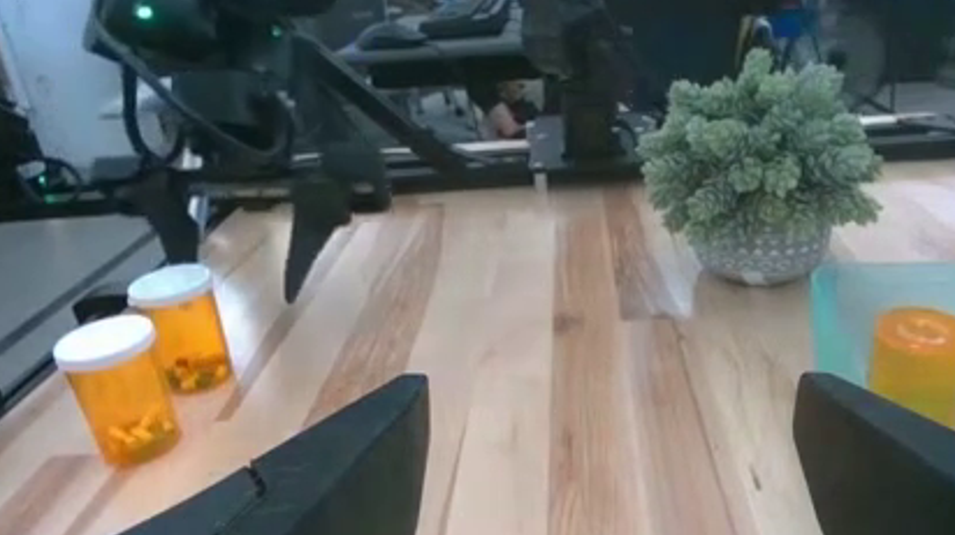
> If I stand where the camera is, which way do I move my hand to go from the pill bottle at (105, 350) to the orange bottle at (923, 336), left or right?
Right.
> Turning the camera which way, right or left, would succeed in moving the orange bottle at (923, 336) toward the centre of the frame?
Right.
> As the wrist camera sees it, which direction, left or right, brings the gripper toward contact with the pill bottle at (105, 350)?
Left.
